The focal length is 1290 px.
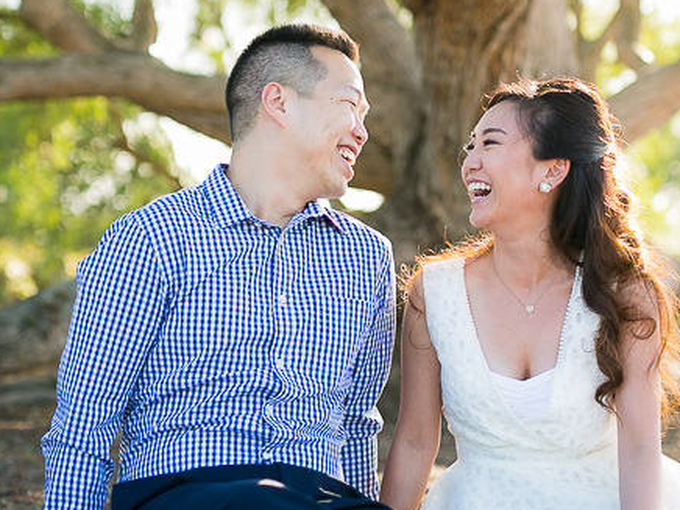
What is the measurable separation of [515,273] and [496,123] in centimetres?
43

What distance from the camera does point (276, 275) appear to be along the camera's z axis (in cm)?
335

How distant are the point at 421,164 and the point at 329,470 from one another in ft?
15.1

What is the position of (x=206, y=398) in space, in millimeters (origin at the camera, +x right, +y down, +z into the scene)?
(-327, 352, 3190)

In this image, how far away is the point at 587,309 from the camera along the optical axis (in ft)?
11.5

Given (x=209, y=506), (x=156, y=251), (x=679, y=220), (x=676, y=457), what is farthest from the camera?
(x=679, y=220)

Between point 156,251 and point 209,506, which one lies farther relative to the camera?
point 156,251

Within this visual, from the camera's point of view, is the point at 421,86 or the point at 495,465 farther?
the point at 421,86

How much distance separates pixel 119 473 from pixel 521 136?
1412 millimetres

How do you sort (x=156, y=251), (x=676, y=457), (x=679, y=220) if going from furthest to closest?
(x=679, y=220)
(x=676, y=457)
(x=156, y=251)

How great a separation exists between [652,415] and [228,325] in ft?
3.61

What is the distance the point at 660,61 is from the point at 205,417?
11.8m

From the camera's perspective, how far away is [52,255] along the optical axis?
525 inches

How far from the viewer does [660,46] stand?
14.4m

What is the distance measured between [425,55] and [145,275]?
4493 mm

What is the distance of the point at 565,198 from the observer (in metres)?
3.60

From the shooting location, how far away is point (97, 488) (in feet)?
10.5

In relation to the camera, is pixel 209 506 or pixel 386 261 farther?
pixel 386 261

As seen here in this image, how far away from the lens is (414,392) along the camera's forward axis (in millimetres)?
3635

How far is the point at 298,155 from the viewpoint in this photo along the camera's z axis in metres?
3.44

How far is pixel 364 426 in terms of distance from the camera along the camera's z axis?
3.52 metres

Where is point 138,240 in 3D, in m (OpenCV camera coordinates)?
(-0.51, -0.04, 3.26)

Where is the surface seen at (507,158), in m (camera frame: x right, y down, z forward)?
(0.46, -0.27, 3.55)
